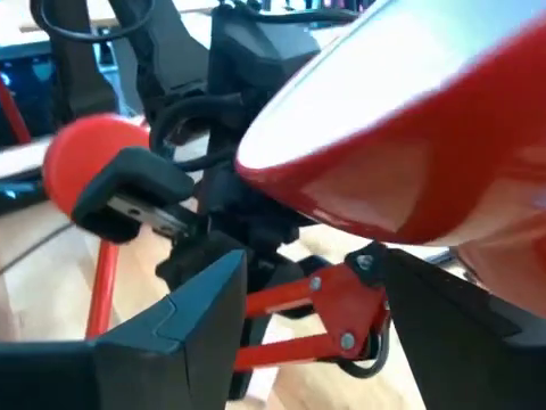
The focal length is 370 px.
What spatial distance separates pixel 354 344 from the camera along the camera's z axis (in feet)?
0.559

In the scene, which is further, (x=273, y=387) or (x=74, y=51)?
(x=74, y=51)

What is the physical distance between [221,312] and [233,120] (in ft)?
0.658

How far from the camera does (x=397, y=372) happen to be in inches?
14.22

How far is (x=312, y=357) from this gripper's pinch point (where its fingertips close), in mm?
91

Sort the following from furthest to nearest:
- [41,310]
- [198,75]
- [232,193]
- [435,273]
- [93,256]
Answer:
[93,256], [41,310], [198,75], [232,193], [435,273]

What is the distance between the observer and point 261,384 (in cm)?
35.7

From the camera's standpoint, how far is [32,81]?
200.8 cm

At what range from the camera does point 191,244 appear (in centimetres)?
22.9

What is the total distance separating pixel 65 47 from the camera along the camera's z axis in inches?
18.44

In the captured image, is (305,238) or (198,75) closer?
(198,75)

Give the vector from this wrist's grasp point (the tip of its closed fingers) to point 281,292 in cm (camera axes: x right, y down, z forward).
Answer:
(-1.2, 2.8, 9.2)

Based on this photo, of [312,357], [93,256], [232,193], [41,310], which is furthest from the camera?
[93,256]

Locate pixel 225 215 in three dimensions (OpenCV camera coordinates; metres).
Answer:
(-0.029, 0.007, 0.229)

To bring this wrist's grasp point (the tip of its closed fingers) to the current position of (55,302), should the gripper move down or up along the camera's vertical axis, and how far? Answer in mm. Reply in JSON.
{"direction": "down", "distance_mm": 95}

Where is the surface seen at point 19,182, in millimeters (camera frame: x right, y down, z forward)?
(-394, -35, 596)

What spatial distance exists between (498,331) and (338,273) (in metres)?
0.122

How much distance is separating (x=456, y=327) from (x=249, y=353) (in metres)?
0.145

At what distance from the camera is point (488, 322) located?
0.210 ft

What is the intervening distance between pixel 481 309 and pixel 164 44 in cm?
31.5

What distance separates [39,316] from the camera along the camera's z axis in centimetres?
42.8

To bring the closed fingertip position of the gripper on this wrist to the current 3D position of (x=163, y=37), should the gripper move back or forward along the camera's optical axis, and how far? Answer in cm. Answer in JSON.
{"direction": "forward", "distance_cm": 20.5}

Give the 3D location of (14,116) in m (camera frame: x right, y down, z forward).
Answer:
(-1.233, -0.421, 1.825)

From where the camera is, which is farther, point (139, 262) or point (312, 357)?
point (139, 262)

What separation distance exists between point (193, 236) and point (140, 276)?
0.892 ft

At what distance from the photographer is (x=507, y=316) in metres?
0.065

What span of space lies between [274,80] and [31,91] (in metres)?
2.262
